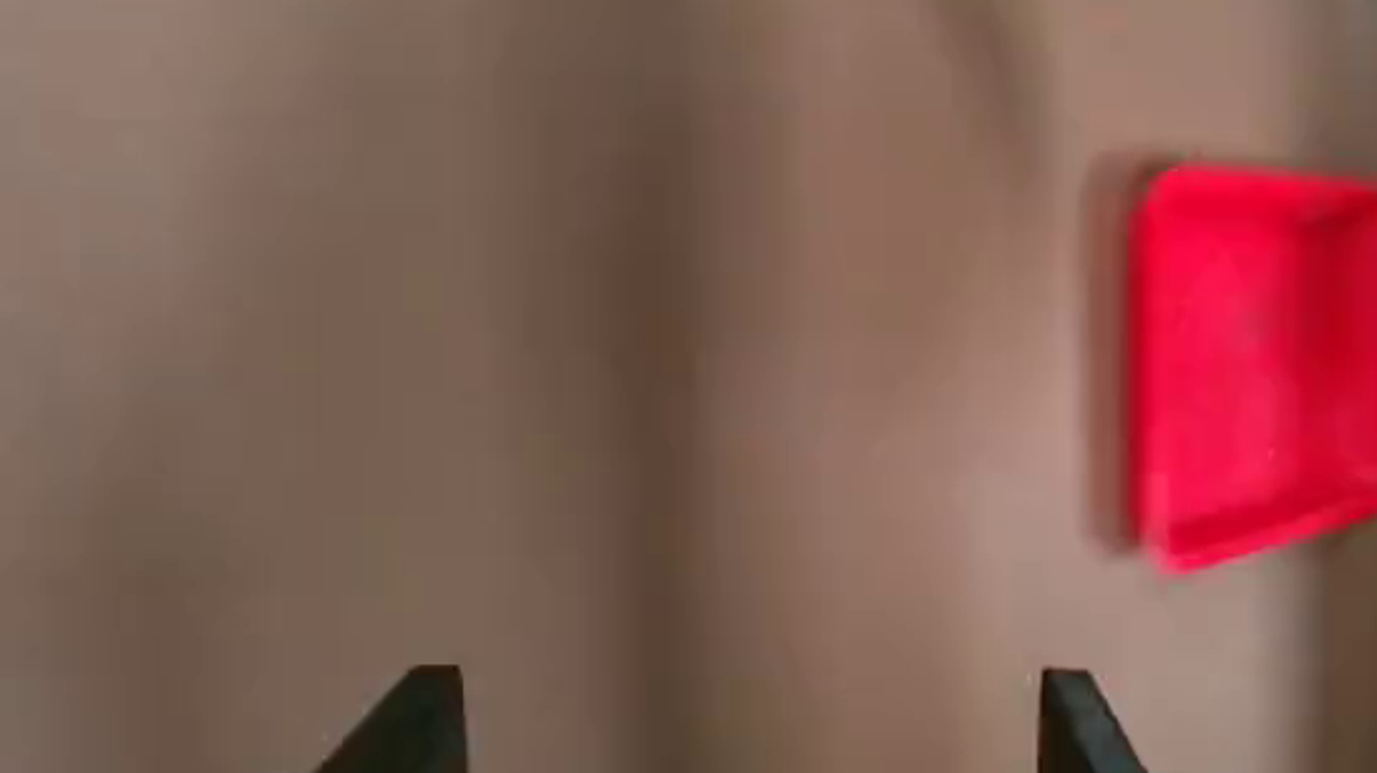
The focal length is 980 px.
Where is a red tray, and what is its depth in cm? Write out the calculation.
Pixel: (1267, 270)
Edge pixels: (1263, 548), (1267, 173)
Size in pixels = sqrt((1267 - 1263)**2 + (548 - 173)**2) = 375 px
True size ~ 26.1 cm
Depth = focal length * true size / size in pixels = 980 * 26.1 / 375 = 68.2 cm
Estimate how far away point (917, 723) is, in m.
0.537
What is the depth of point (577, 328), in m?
0.419
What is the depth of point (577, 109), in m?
0.416
